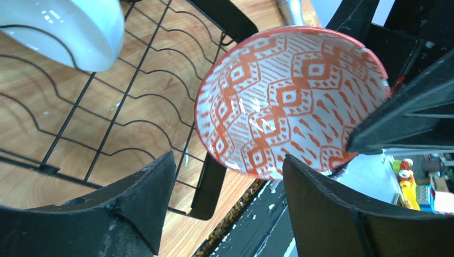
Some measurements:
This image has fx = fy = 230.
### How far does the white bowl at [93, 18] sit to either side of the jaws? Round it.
left 10 centimetres

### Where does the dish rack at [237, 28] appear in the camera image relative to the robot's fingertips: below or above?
above

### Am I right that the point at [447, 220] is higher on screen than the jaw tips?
no

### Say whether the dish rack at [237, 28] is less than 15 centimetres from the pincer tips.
no

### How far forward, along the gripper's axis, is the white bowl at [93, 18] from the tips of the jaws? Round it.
8 centimetres

